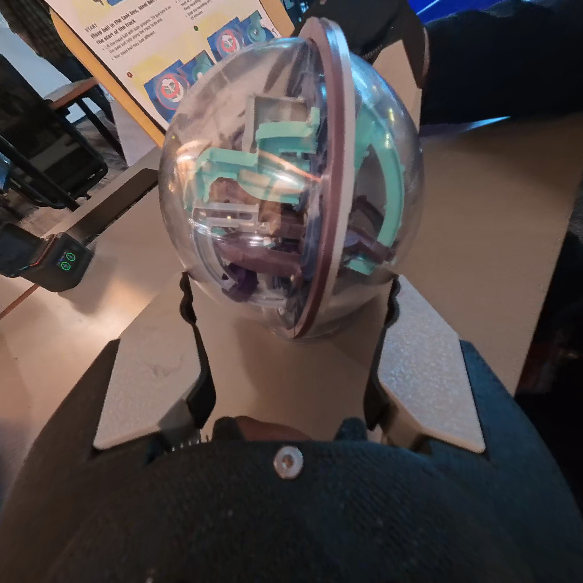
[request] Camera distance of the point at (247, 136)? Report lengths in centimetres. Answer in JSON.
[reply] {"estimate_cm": 9.3}
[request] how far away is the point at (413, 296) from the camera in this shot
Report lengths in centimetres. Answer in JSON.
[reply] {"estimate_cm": 10.5}
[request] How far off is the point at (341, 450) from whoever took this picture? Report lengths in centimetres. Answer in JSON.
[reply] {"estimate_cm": 5.2}
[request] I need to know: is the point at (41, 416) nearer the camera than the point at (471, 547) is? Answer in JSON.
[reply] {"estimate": false}
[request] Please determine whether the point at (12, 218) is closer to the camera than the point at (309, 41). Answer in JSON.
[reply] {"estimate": false}
